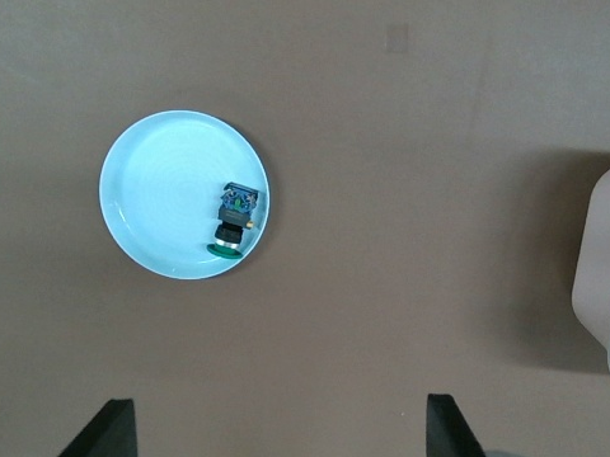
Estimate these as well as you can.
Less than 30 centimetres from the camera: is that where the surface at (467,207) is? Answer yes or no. no
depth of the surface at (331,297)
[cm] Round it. 56
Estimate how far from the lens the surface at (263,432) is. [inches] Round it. 24
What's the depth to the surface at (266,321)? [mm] 573
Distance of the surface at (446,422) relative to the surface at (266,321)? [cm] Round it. 45
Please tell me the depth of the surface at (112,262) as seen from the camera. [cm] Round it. 57
